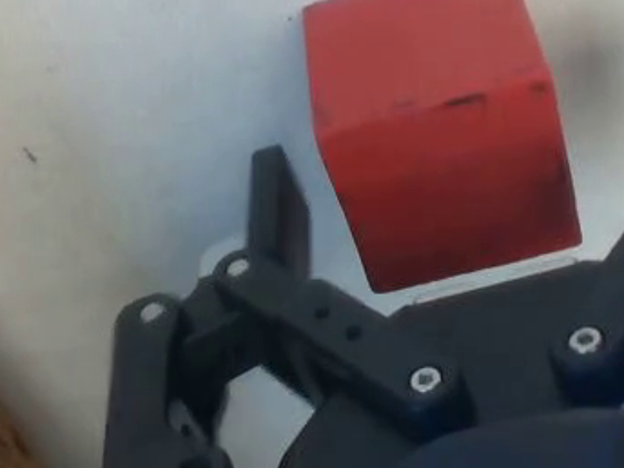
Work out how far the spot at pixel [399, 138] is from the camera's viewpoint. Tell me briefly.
About 21.9 centimetres from the camera.
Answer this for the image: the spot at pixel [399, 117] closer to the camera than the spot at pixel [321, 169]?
Yes.
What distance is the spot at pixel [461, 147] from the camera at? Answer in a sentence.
The spot at pixel [461, 147] sits about 22.1 centimetres away.
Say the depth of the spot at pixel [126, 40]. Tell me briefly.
26.1 centimetres from the camera.
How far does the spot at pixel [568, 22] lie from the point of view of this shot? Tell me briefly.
Approximately 26.2 centimetres.
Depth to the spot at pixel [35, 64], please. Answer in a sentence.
It's about 26.4 centimetres away.
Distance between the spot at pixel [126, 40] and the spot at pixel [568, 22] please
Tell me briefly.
roughly 10.4 centimetres
